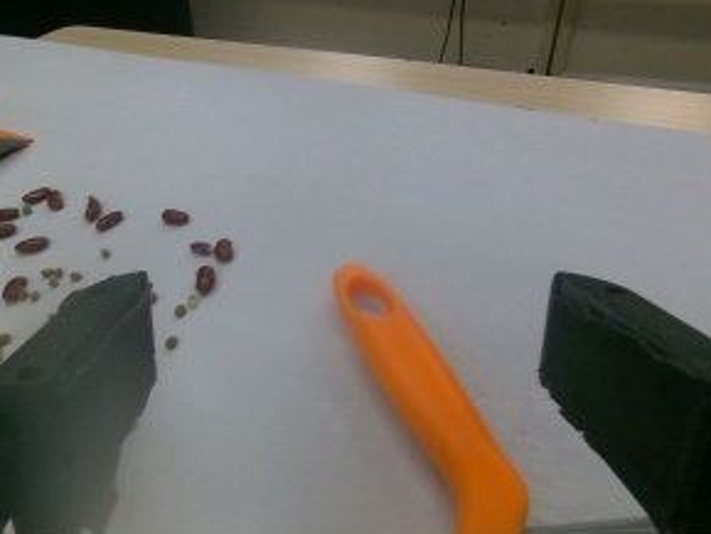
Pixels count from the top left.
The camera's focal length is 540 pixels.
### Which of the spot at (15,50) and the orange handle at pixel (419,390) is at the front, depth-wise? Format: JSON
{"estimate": "orange handle at pixel (419,390)"}

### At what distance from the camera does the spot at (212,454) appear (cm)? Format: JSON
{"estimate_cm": 17.6}

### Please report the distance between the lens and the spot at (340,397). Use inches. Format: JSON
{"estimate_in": 7.6}

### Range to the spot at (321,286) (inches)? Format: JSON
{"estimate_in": 9.3}

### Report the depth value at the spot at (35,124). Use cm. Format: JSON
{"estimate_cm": 36.9}

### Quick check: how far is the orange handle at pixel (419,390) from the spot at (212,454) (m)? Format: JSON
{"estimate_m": 0.072}

